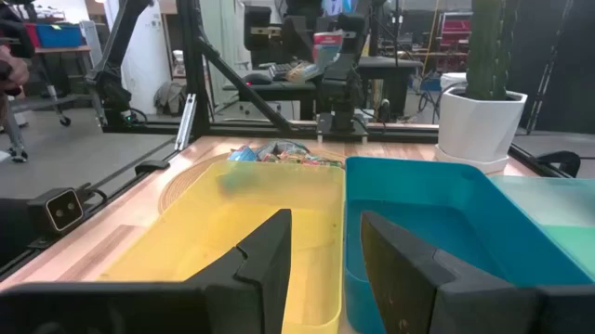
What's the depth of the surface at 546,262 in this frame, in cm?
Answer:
Relative to the camera, the surface at 546,262 sits at a depth of 26.9 cm.
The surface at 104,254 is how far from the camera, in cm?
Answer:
The distance from the camera to the surface at 104,254 is 35.7 cm.
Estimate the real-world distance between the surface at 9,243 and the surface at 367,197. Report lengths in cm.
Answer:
Taking depth into account, the surface at 9,243 and the surface at 367,197 are 48.0 cm apart.
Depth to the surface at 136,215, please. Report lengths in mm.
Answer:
The estimated depth of the surface at 136,215 from the camera is 435 mm.
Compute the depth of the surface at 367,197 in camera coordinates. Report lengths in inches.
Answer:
From the viewpoint of this photo, the surface at 367,197 is 18.3 in away.
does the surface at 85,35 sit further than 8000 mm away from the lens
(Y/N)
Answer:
N.
